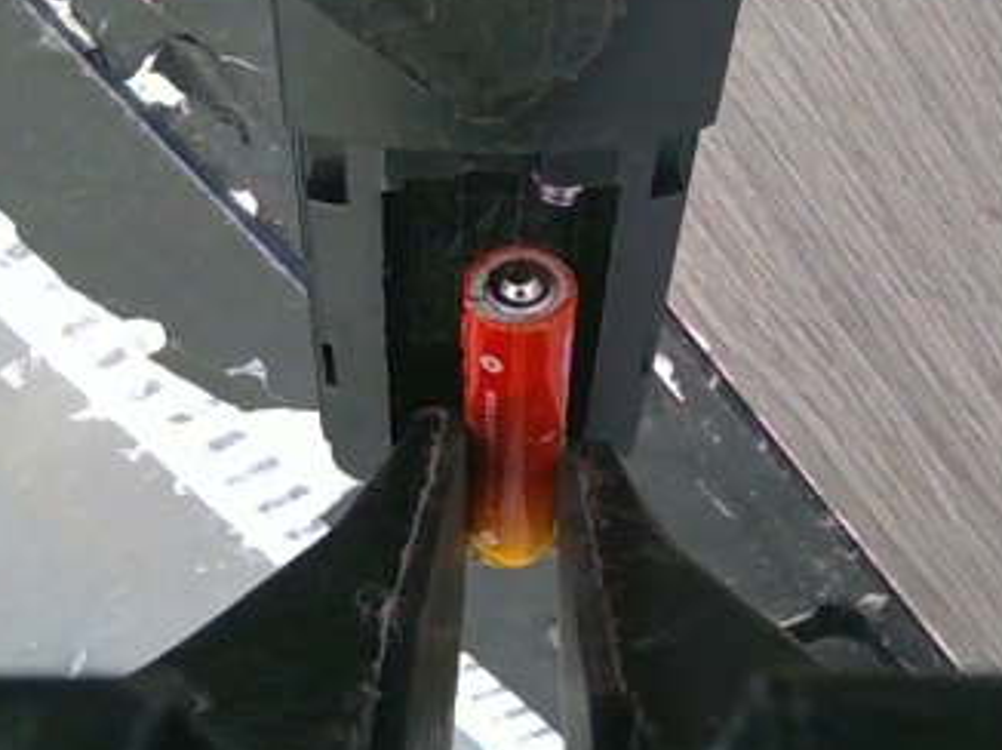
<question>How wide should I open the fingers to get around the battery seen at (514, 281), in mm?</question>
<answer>around 10 millimetres</answer>
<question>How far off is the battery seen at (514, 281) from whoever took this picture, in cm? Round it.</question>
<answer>around 13 centimetres</answer>
